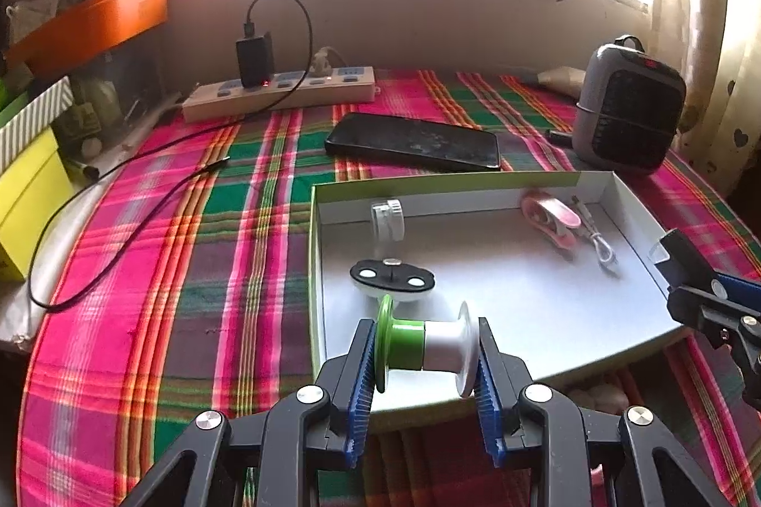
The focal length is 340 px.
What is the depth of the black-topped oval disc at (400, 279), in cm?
18.4
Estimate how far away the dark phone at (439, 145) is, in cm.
32.4
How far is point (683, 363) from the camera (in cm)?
17.5
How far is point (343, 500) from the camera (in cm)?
11.9
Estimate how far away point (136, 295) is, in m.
0.177
